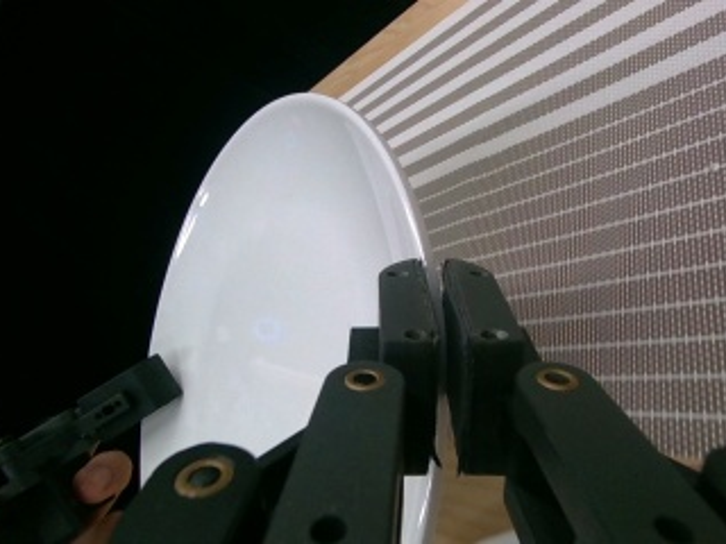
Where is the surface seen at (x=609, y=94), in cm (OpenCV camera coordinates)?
(11.5, -8.3, 22.3)

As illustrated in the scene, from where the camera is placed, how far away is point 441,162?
0.31m

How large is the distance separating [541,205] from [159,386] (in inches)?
7.81

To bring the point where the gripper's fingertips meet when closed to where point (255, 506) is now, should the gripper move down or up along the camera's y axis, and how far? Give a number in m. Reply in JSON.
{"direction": "down", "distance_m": 0.018}

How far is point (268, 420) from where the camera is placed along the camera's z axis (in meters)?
0.20

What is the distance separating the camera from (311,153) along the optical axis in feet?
0.61

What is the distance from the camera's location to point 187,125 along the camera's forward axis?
1111 mm

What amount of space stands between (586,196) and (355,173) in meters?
0.11

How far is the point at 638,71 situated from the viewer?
0.706ft

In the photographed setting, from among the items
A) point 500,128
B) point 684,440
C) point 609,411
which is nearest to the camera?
point 609,411

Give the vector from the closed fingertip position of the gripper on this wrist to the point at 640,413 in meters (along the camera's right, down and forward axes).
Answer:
(0.082, 0.041, 0.054)

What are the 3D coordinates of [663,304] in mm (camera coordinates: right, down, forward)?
(109, 12, 172)

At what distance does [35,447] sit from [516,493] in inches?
8.31

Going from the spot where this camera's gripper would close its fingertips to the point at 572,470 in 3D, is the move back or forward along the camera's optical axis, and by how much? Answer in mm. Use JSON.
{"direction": "back", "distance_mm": 60}

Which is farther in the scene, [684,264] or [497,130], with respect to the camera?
[497,130]

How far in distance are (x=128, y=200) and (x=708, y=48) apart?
3.458 feet

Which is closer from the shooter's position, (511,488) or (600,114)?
(511,488)

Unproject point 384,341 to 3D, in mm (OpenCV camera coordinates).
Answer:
(3, 11, 77)

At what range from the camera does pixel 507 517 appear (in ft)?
0.63

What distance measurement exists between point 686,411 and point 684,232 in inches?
2.56

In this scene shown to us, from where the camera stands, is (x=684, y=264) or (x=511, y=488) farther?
(x=684, y=264)

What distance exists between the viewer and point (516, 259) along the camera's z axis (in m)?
0.23

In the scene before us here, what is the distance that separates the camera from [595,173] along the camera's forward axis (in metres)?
0.21

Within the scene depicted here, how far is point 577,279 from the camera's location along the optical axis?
0.20m

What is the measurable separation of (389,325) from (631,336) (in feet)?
0.45

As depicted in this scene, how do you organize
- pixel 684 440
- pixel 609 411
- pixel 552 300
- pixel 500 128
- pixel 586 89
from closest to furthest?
pixel 609 411 < pixel 684 440 < pixel 552 300 < pixel 586 89 < pixel 500 128

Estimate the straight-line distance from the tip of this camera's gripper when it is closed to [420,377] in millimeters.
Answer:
36
